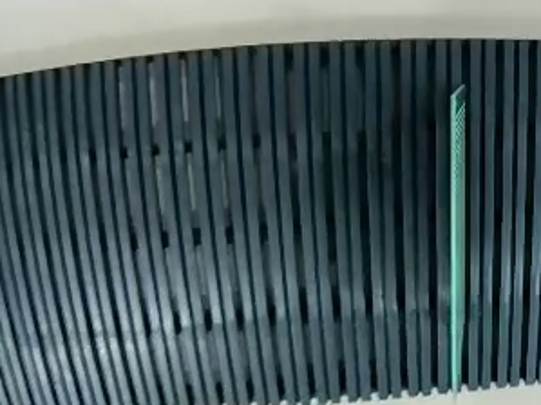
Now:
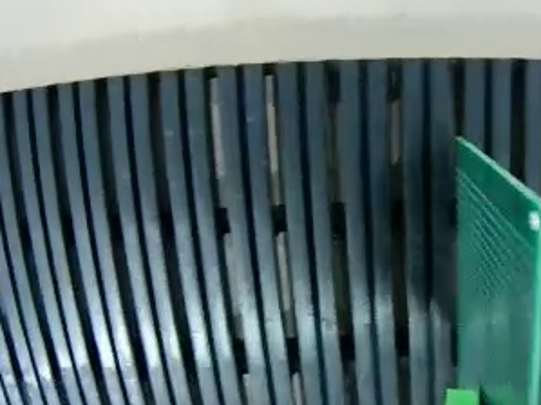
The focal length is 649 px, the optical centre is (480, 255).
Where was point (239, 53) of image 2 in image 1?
[326, 37]
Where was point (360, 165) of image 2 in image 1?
[406, 102]
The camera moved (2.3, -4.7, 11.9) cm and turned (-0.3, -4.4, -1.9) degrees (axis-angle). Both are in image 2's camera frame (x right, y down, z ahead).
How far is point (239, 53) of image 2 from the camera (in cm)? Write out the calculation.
Same point in image 1: (326, 37)
Lens distortion: too large to triangulate
Depth by eye ≈ 17.1 cm
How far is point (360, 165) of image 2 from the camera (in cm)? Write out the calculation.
Same point in image 1: (406, 102)
Lens distortion: small
With the camera's turn undone = (406, 102) rotated by (0.3, 4.4, 1.9) degrees = (461, 98)
Disparity in x = 461 - 360 = 101 px
Pixels from centre = 461 - 480 = -19 px
Depth = (focal length * move right - pixels from centre * move ahead) / disparity = (649 * 2.3 - (-19) * 11.9) / 101 = (1492.7 - (-226.1)) / 101 = 1718.8 / 101 = 17.0 cm
